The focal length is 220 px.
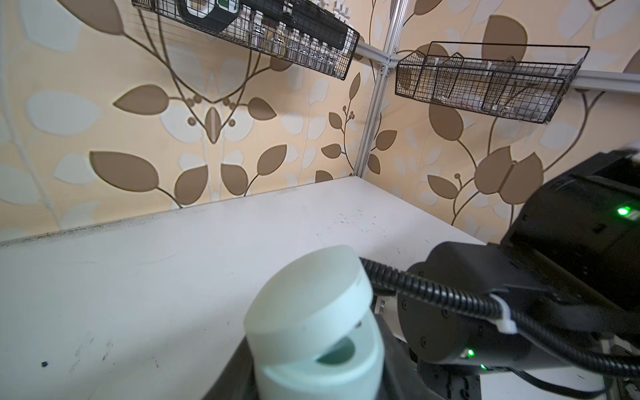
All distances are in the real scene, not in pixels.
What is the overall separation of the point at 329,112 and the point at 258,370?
0.754 metres

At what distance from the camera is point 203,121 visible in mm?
501

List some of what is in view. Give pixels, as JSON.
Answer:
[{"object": "open mint case", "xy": [312, 312]}]

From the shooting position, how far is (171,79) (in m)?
0.433

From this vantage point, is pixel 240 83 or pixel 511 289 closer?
pixel 511 289

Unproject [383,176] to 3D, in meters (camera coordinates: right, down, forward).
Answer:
(0.262, -0.088, 0.920)

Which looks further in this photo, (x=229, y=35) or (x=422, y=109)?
(x=422, y=109)

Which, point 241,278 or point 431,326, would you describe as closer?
point 431,326

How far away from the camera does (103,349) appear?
253 mm

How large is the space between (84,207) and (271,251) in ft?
1.179

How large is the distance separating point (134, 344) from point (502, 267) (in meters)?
0.375

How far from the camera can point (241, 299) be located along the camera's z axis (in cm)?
34.0

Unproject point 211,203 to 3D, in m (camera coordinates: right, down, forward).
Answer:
(-0.285, 0.009, 0.586)

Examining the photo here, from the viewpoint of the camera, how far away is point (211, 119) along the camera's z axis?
51.0cm

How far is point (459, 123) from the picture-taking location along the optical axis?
2.282 feet

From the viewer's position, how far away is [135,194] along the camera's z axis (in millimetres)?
468

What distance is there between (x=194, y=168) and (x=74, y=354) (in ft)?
1.196

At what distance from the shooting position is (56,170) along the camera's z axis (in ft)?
1.245
